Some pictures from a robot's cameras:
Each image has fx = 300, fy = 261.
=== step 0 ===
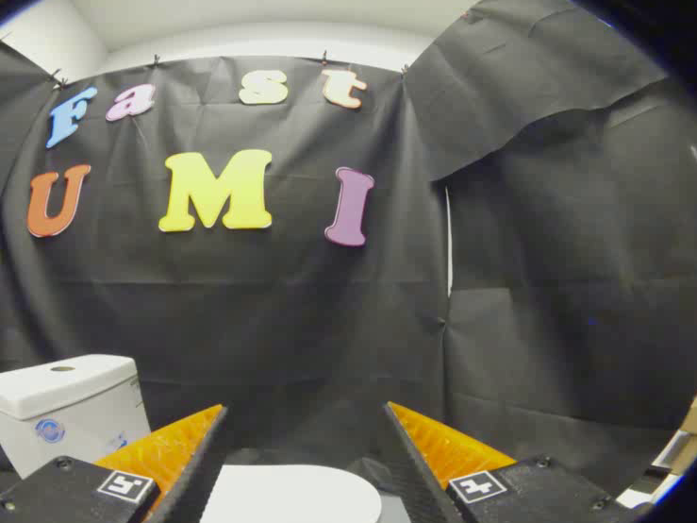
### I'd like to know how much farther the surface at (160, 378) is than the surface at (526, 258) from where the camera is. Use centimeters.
approx. 16.0 cm

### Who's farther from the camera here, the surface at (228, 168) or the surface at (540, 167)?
the surface at (228, 168)

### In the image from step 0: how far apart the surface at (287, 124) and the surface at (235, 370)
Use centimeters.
approx. 107.2 cm

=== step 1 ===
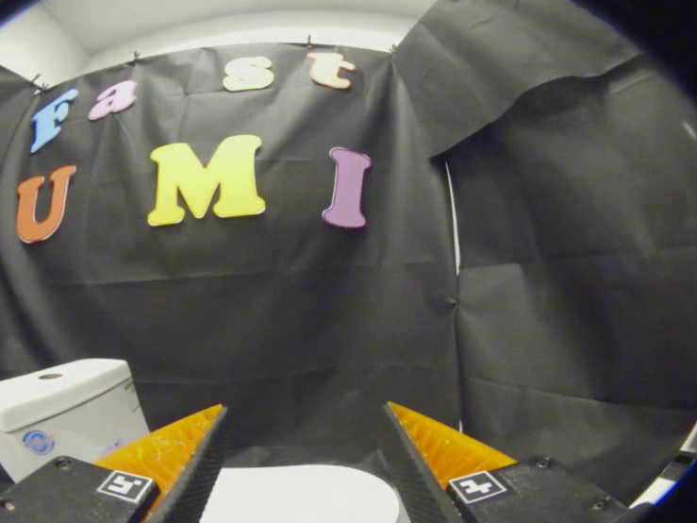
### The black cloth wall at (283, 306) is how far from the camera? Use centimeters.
approx. 96.0 cm

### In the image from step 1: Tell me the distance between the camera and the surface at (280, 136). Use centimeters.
approx. 96.0 cm

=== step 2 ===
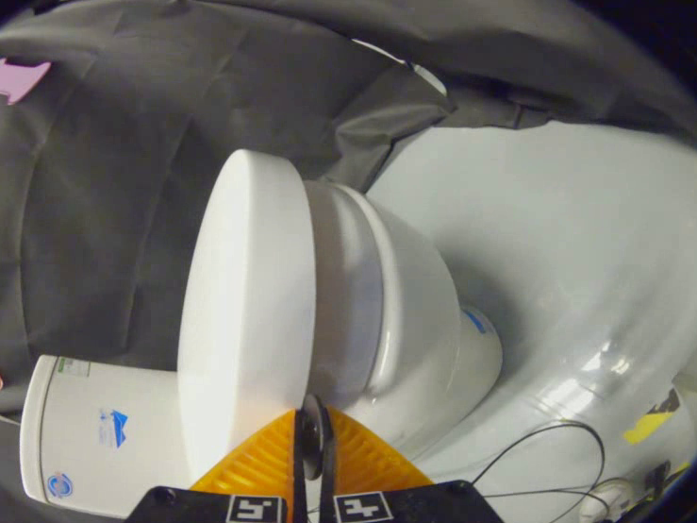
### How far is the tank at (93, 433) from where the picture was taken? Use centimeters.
approx. 25.9 cm

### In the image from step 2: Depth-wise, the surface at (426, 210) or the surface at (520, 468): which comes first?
the surface at (520, 468)

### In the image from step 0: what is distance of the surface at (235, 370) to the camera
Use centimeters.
approx. 93.9 cm

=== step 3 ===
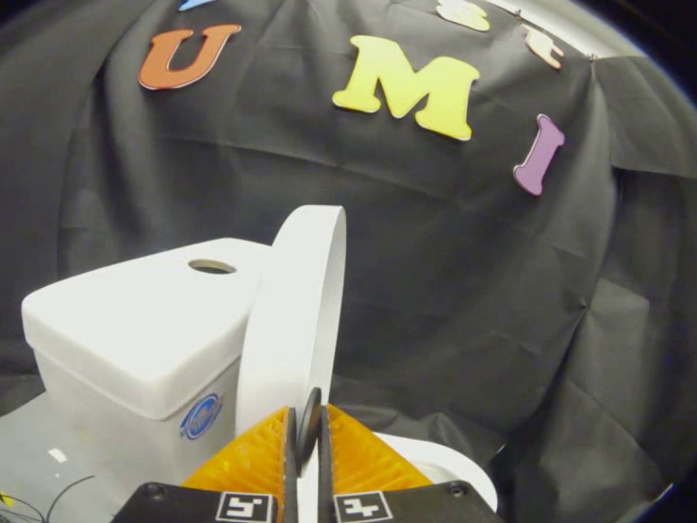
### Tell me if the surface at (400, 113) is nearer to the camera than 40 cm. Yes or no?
no

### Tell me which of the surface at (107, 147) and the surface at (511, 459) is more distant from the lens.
the surface at (511, 459)

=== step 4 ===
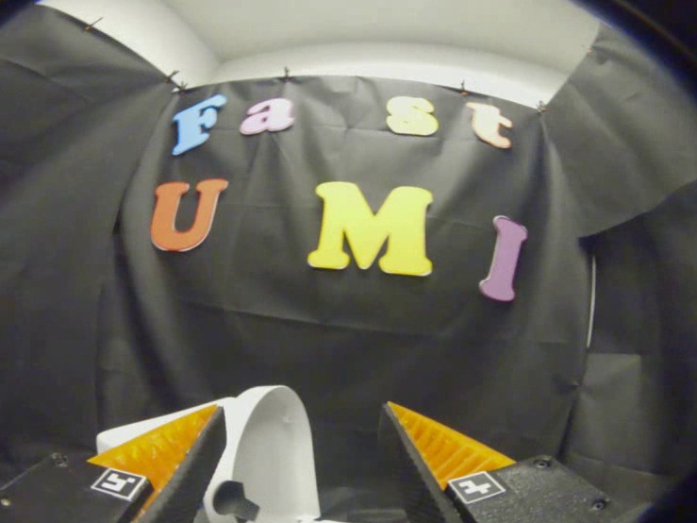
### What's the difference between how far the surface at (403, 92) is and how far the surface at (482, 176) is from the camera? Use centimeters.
approx. 16.1 cm

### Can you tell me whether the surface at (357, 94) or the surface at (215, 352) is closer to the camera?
the surface at (215, 352)

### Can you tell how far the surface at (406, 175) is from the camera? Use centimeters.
approx. 104.4 cm

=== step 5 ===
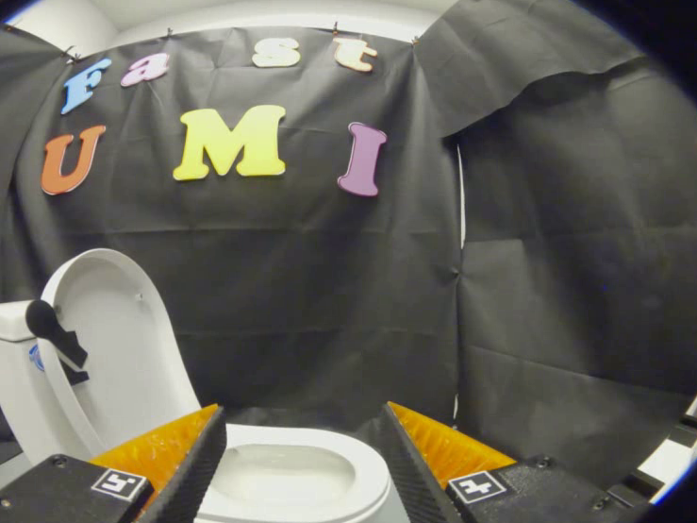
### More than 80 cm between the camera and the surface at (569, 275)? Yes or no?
no

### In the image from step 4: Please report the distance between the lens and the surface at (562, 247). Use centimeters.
approx. 87.3 cm

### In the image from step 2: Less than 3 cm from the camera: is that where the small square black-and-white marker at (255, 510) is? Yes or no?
no

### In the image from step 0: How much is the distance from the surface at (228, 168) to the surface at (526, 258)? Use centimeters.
approx. 99.4 cm

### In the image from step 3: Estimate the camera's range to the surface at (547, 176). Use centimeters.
approx. 80.9 cm

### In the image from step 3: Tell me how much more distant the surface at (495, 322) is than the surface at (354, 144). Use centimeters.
approx. 13.8 cm

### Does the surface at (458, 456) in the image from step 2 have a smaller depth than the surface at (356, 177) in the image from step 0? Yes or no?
yes

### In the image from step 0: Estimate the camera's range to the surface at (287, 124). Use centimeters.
approx. 105.5 cm

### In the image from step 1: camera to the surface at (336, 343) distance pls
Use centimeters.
approx. 100.6 cm

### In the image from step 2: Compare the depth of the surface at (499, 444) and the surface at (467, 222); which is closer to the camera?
the surface at (499, 444)

